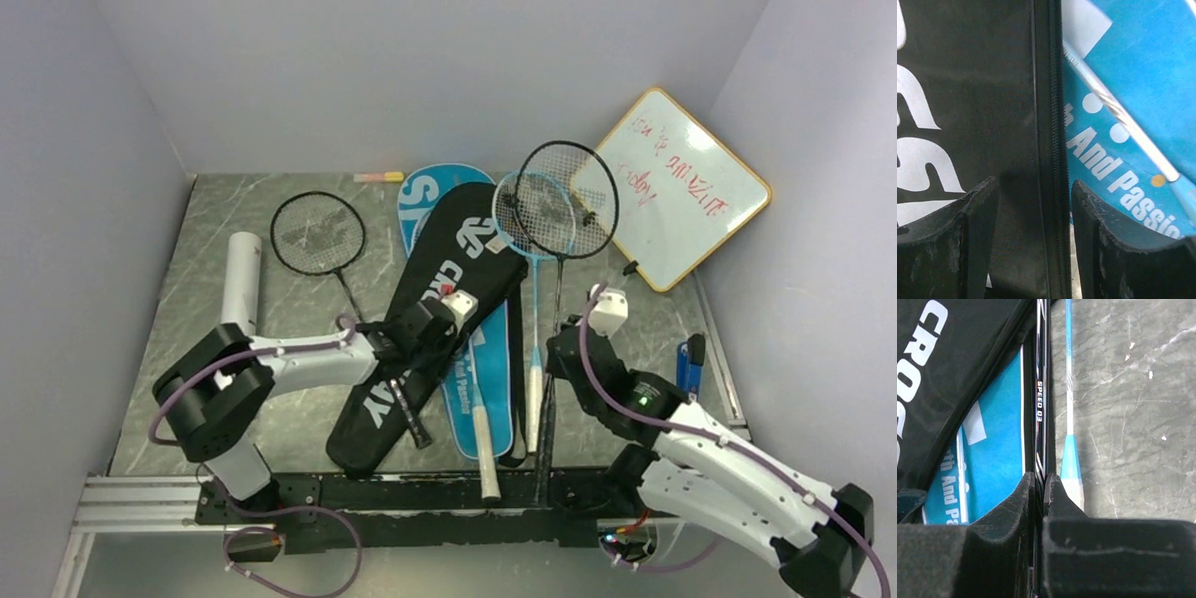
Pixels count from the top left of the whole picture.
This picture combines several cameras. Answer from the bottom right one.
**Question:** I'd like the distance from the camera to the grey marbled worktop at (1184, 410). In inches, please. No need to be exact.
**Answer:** Roughly 10 inches from the viewpoint.

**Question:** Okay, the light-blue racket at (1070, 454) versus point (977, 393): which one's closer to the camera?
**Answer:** The nearer one is the light-blue racket at (1070, 454).

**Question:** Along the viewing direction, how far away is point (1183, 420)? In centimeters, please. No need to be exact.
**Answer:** 26 centimeters.

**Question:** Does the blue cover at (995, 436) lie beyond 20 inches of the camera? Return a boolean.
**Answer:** False

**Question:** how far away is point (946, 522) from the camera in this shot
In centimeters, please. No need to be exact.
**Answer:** The depth is 30 centimeters.

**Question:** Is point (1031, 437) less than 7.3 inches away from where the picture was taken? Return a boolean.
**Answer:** False

